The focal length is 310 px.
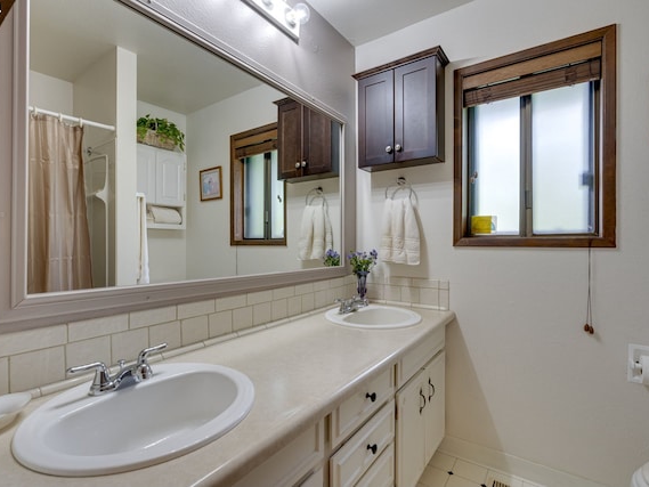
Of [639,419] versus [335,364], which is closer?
[335,364]

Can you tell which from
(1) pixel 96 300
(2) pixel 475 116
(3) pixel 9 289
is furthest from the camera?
(2) pixel 475 116

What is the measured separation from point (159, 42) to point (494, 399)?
2226 mm

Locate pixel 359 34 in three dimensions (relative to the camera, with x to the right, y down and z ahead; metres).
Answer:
(0.22, -1.34, 2.01)

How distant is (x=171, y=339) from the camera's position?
1.04m

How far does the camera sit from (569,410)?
154 cm

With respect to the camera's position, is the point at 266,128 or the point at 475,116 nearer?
the point at 266,128

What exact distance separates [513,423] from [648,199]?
1222 mm

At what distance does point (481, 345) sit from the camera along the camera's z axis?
174 cm

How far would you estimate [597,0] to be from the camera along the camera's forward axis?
4.81 ft

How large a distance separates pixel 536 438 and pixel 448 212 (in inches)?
48.3

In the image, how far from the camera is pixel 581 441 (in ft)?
4.96

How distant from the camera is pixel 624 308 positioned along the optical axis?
1.42 m

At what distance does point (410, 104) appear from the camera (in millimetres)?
1758

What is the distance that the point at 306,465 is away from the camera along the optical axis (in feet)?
2.56

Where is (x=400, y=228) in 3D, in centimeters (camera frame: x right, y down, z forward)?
(45, -9, 189)

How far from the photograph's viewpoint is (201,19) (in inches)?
45.1

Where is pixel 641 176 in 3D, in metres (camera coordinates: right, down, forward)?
(1.35, -0.29, 1.38)

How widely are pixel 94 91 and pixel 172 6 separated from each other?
424 millimetres

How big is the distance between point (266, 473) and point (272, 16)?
1717 millimetres

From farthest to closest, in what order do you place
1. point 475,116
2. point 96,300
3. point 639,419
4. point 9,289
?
point 475,116 → point 639,419 → point 96,300 → point 9,289

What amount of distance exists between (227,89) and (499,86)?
1.43 meters

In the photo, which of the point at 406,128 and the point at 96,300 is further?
the point at 406,128
